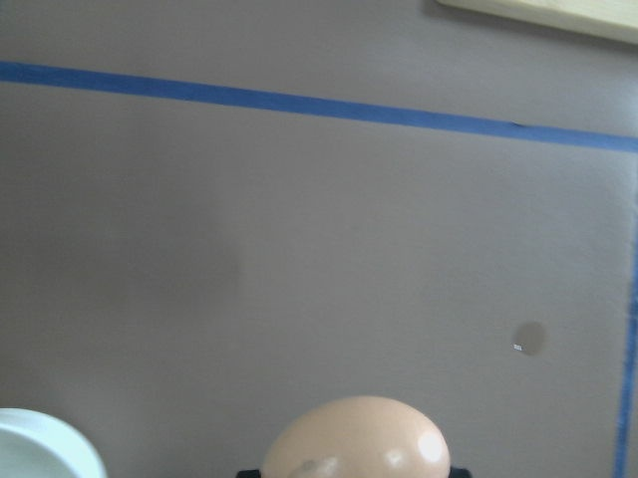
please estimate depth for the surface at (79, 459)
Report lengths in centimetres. About 22.6 centimetres.
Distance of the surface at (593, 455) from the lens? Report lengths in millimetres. Approximately 310 millimetres.
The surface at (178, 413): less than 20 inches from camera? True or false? True.
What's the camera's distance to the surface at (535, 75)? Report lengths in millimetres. Close to 291 millimetres.
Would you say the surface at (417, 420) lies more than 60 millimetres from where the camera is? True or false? True.
